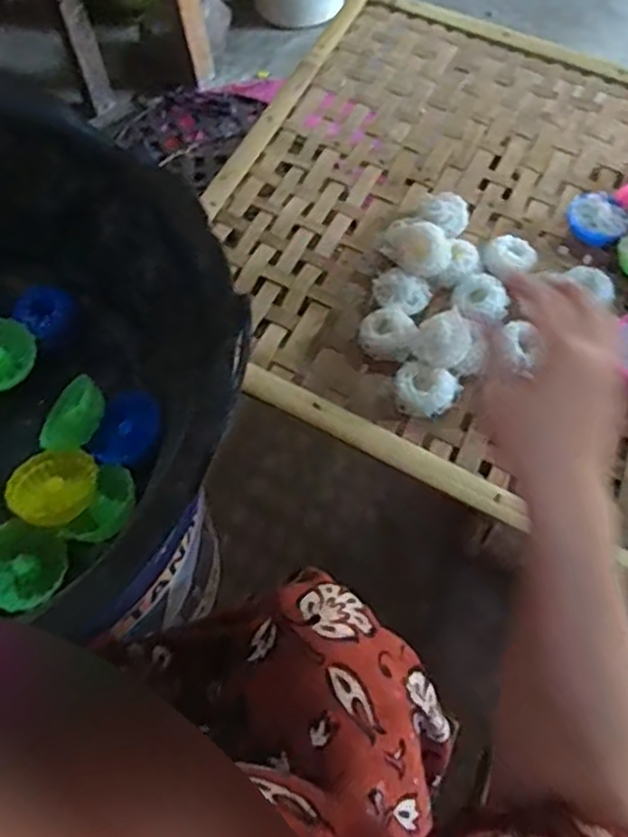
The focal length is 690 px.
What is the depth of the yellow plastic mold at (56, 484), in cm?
50.2
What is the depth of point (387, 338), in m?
0.63
